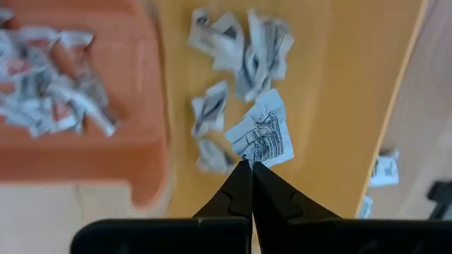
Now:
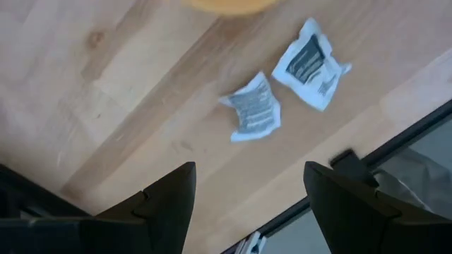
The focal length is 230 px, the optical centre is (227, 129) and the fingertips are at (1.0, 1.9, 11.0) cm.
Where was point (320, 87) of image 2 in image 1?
[386, 172]
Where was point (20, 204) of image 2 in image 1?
out of view
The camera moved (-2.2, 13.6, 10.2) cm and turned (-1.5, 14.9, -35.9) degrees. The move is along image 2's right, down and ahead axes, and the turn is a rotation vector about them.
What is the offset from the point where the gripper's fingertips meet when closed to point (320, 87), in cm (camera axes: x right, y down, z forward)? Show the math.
Match in image 1: (386, 172)
Lens distortion: small
Without the rotation = (386, 172) rotated by (1.5, -14.9, 35.9) degrees = (267, 220)
Shift in y = 220 - 87 = 133 px
Pixels from centre = 220 - 129 = 91 px
Depth = (focal length · move down - pixels from centre · move ahead) / shift = (230 · 13.6 - 91 · 10.2) / 133 = (3128 - 928.2) / 133 = 2199.8 / 133 = 16.5 cm
Right of the camera = (x - centre x) · depth / focal length = (320 - 227) · 16.5 / 230 = 6.7 cm
Down from the camera = (y - centre y) · depth / focal length = (87 - 129) · 16.5 / 230 = -3.0 cm
Offset = (right, down, depth) - fingertips = (6.7, -3.0, 16.5) - (1.0, 1.9, 11.0) = (5.7, -4.9, 5.5) cm
Between the fingers? no
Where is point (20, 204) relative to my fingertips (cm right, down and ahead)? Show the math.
Match in image 1: out of view, so can't triangulate
Estimated depth ≈ 20.1 cm
Right of the camera ≈ -18.4 cm
Down from the camera ≈ 6.7 cm
Offset = (right, down, depth) - fingertips = (-18.4, 6.7, 20.1) - (1.0, 1.9, 11.0) = (-19.4, 4.8, 9.1) cm
Between the fingers? no
